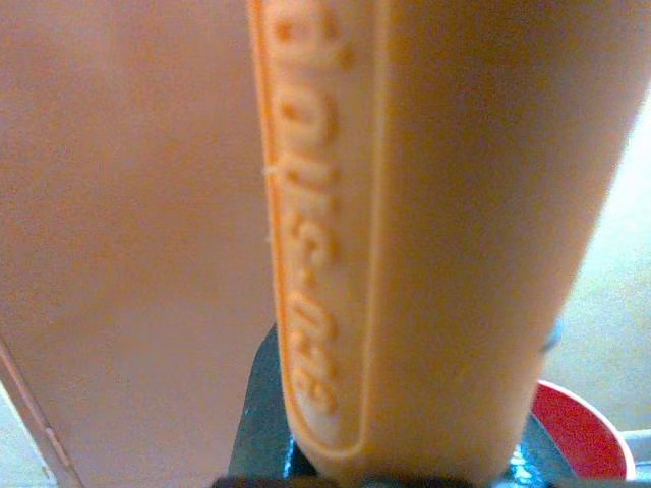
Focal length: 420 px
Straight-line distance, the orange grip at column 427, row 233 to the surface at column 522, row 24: 0.8 inches.
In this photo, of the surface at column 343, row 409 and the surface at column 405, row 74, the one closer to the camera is the surface at column 405, row 74.
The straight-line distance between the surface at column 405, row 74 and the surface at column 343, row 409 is 1.9 inches.
